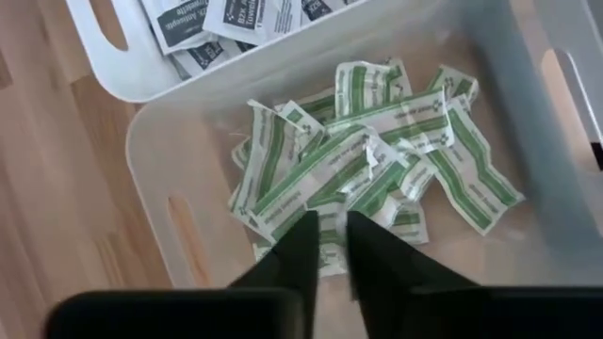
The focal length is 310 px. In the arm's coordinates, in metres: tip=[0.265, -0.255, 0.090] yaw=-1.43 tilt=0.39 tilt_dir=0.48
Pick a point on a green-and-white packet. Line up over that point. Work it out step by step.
Green-and-white packet: pixel (409, 121)
Going straight down, the gripper lands at: (340, 203)
Offset right in the picture ≈ 0.038 m
Offset up in the picture ≈ 0.045 m
Picture right, in the arm's axes = (cos(yaw), sin(yaw)) = (cos(-1.43), sin(-1.43)) = (0.140, -0.990)
Picture up, in the arm's axes = (-sin(yaw), cos(yaw)) = (0.990, 0.140)
Move = offset right × picture right + offset up × picture up = 0.038 × (0.140, -0.990) + 0.045 × (0.990, 0.140) = (0.050, -0.031) m
Target = tip + move = (0.265, -0.255) + (0.050, -0.031) = (0.315, -0.286) m
Distance to move = √(0.050² + (-0.031)²) = 0.059 m
Lined up before moving (within 0.02 m)? 0.059 ≥ 0.02, so no
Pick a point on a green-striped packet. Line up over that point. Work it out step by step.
Green-striped packet: pixel (482, 194)
Going straight down, the gripper lands at: (340, 203)
Offset right in the picture ≈ 0.085 m
Offset up in the picture ≈ 0.003 m
Picture right, in the arm's axes = (cos(yaw), sin(yaw)) = (cos(-1.43), sin(-1.43)) = (0.140, -0.990)
Picture up, in the arm's axes = (-sin(yaw), cos(yaw)) = (0.990, 0.140)
Move = offset right × picture right + offset up × picture up = 0.085 × (0.140, -0.990) + 0.003 × (0.990, 0.140) = (0.015, -0.084) m
Target = tip + move = (0.265, -0.255) + (0.015, -0.084) = (0.280, -0.339) m
Distance to move = √(0.015² + (-0.084)²) = 0.085 m
Lined up before moving (within 0.02 m)? 0.085 ≥ 0.02, so no
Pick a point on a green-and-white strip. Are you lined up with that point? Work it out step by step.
Green-and-white strip: pixel (279, 208)
Going straight down, the gripper lands at: (340, 203)
Offset right in the picture ≈ -0.035 m
Offset up in the picture ≈ -0.004 m
Picture right, in the arm's axes = (cos(yaw), sin(yaw)) = (cos(-1.43), sin(-1.43)) = (0.140, -0.990)
Picture up, in the arm's axes = (-sin(yaw), cos(yaw)) = (0.990, 0.140)
Move = offset right × picture right + offset up × picture up = -0.035 × (0.140, -0.990) + (-0.004) × (0.990, 0.140) = (-0.009, 0.034) m
Target = tip + move = (0.265, -0.255) + (-0.009, 0.034) = (0.256, -0.221) m
Distance to move = √((-0.009)² + 0.034²) = 0.035 m
Lined up (within 0.02 m)? 0.035 ≥ 0.02, so no
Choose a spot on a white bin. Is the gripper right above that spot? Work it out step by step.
White bin: pixel (486, 37)
Going straight down, the gripper lands at: (340, 203)
Offset right in the picture ≈ 0.080 m
Offset up in the picture ≈ 0.091 m
Picture right, in the arm's axes = (cos(yaw), sin(yaw)) = (cos(-1.43), sin(-1.43)) = (0.140, -0.990)
Picture up, in the arm's axes = (-sin(yaw), cos(yaw)) = (0.990, 0.140)
Move = offset right × picture right + offset up × picture up = 0.080 × (0.140, -0.990) + 0.091 × (0.990, 0.140) = (0.101, -0.066) m
Target = tip + move = (0.265, -0.255) + (0.101, -0.066) = (0.366, -0.321) m
Distance to move = √(0.101² + (-0.066)²) = 0.121 m
Lined up (within 0.02 m)? 0.121 ≥ 0.02, so no
